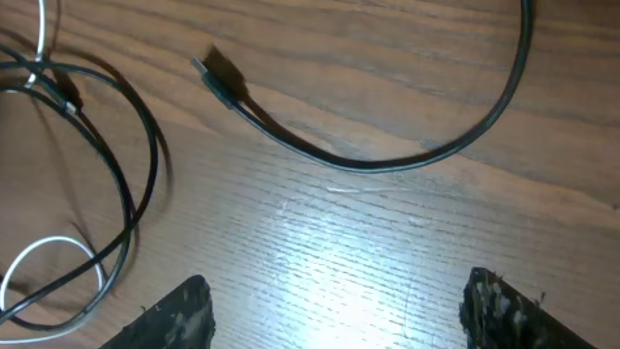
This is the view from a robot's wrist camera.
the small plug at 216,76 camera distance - 24.5 cm.
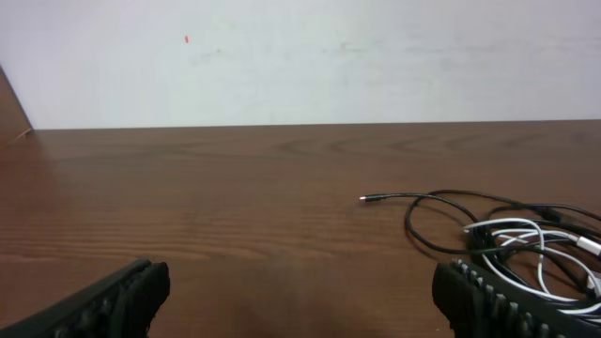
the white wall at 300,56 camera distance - 55.0 cm.
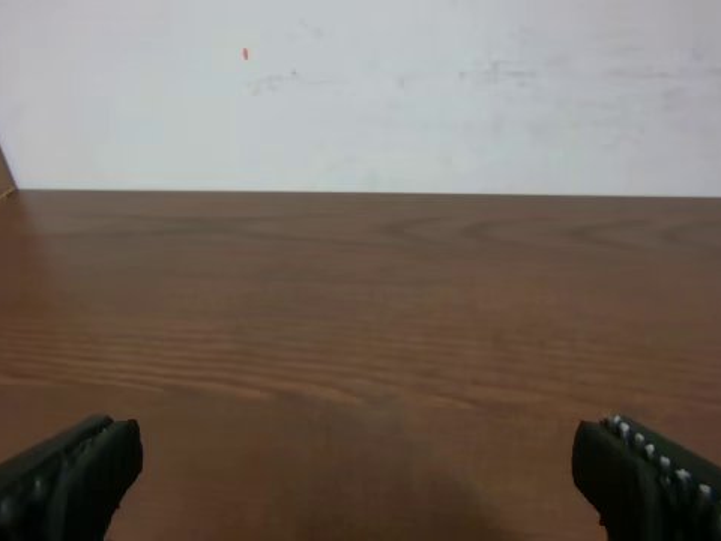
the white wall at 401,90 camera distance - 55.5 cm.
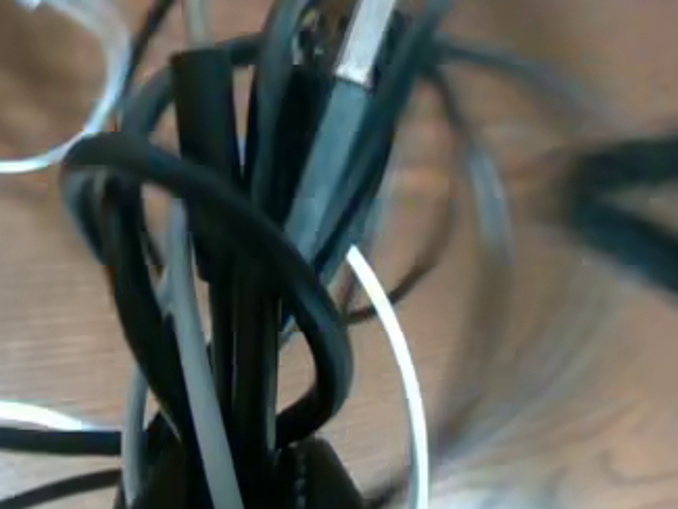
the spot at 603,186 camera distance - 18.6 cm.
